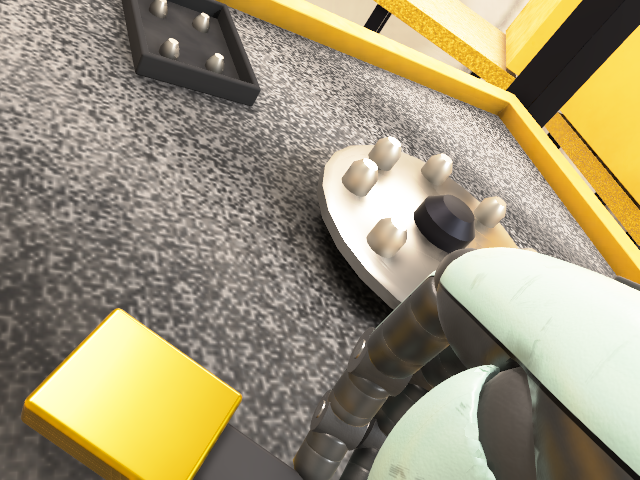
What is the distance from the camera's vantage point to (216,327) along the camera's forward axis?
0.996 ft

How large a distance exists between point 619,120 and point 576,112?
0.15 meters

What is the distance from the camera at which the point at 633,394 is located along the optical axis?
0.07m

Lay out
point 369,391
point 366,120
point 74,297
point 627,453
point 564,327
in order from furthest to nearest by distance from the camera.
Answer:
point 366,120, point 74,297, point 369,391, point 564,327, point 627,453

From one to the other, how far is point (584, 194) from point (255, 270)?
0.52m

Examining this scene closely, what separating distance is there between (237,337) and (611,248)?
521mm

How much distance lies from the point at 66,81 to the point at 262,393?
0.25 m

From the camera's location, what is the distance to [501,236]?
1.547 ft

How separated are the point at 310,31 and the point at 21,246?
462 millimetres

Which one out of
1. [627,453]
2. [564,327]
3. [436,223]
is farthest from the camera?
[436,223]

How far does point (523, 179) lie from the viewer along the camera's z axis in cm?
70.3

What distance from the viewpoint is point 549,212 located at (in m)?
0.67

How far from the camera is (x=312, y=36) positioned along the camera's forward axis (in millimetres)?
652

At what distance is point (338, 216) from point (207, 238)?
86 millimetres

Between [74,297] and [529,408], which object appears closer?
[529,408]

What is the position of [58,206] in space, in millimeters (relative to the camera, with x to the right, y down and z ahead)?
(-141, -18, 304)

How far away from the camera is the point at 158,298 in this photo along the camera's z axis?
0.30 metres

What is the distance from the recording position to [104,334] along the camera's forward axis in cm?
17.1

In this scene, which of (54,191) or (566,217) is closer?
(54,191)

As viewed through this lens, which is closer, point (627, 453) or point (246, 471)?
point (627, 453)

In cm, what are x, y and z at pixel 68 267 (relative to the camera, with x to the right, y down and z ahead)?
(-12.5, 1.4, 28.2)

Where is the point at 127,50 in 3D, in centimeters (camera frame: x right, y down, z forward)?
(-15.0, -14.8, 44.1)

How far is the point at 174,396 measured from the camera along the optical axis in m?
0.17
